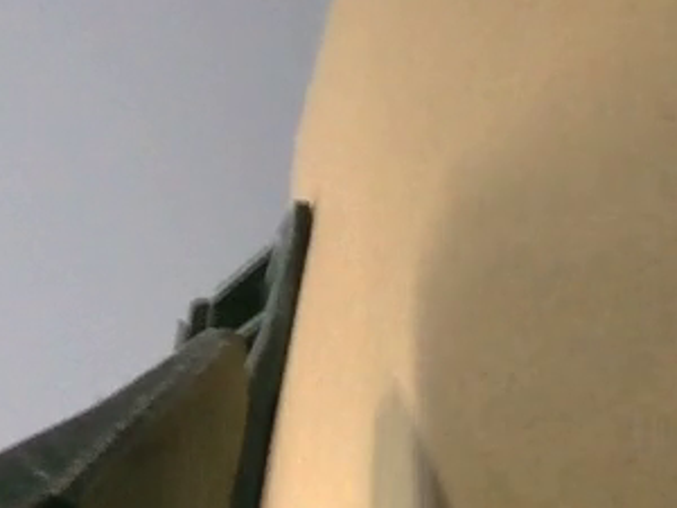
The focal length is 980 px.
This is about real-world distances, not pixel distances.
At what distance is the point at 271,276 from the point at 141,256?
0.439 metres

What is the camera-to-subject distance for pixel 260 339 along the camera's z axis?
314 mm

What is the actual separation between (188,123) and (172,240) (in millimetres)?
93

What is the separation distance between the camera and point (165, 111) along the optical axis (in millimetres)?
700

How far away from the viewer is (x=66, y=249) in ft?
2.425

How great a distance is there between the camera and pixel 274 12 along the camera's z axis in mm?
676

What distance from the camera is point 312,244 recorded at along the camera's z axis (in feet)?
1.013

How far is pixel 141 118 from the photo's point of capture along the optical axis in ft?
2.299

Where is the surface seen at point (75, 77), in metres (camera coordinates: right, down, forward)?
(-0.177, -0.120, 0.683)

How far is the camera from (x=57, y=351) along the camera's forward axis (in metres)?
0.776

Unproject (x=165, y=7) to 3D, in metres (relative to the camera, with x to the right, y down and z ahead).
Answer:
(-0.114, -0.165, 0.668)

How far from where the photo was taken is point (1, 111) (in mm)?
689

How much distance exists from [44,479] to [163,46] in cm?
61.8

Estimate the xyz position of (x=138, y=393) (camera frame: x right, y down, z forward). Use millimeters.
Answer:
(-23, 16, 116)

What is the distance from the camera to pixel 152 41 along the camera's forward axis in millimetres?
677

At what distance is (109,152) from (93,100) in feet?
0.128
